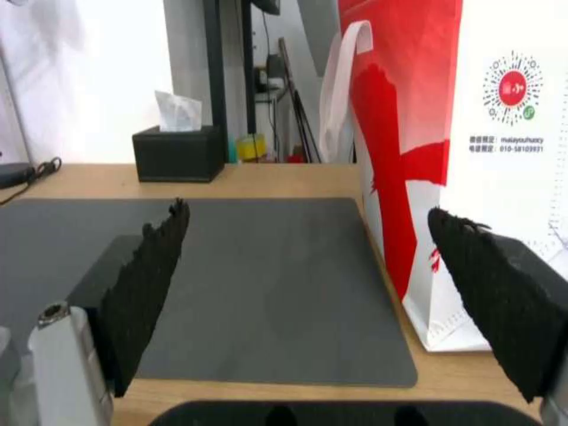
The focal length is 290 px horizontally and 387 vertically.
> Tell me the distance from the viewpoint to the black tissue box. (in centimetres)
71.9
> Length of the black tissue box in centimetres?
22.2
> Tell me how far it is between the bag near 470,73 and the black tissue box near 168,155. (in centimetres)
65.6
